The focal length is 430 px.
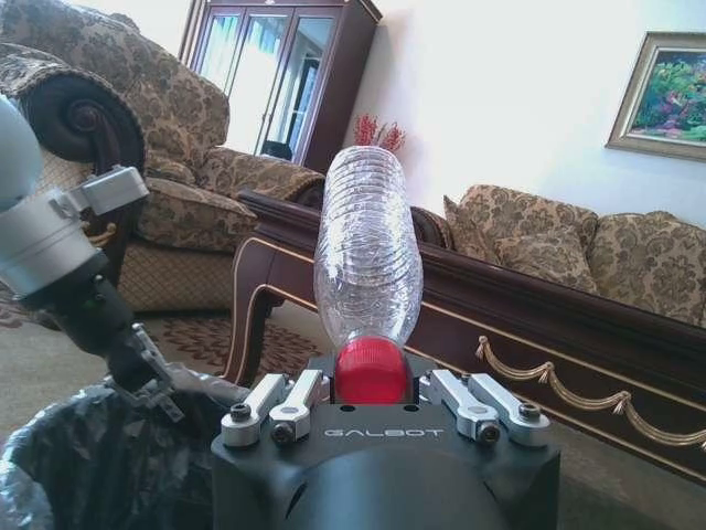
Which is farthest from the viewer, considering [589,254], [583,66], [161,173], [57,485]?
[583,66]

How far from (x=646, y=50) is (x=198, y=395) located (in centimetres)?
302.6

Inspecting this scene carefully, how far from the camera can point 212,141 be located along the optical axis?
206.7 cm

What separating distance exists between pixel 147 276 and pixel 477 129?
2349 mm

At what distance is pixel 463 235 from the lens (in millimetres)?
2100

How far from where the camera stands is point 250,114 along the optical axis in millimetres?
3482

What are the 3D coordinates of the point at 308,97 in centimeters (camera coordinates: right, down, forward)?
(-29.1, -126.9, 322.6)

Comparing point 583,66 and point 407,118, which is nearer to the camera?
point 583,66

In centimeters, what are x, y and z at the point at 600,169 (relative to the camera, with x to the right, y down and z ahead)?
(147.9, -57.3, 250.6)

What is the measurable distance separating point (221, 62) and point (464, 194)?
2.383m

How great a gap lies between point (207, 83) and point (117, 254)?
1.163 meters

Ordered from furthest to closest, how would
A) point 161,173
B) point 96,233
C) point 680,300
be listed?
point 680,300 → point 161,173 → point 96,233

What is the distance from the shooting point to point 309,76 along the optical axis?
10.549 feet

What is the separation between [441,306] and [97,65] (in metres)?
1.562

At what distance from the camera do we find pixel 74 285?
1.035ft

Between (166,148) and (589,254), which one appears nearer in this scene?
(166,148)

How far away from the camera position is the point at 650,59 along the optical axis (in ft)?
7.859

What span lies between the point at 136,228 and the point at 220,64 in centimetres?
285.1

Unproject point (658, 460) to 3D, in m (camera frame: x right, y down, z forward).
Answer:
(0.450, 0.281, 0.621)

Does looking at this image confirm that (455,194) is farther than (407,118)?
No

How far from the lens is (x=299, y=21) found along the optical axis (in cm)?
319.7

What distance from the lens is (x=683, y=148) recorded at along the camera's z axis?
90.76 inches

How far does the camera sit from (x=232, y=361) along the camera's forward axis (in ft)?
3.457
